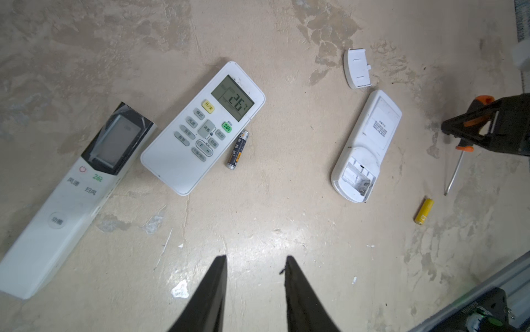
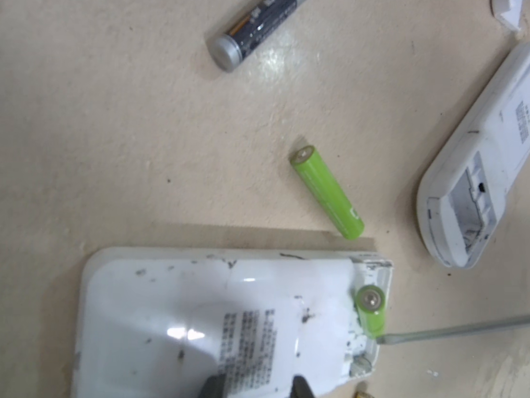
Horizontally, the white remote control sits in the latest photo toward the left.
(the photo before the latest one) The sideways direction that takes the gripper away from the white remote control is left.
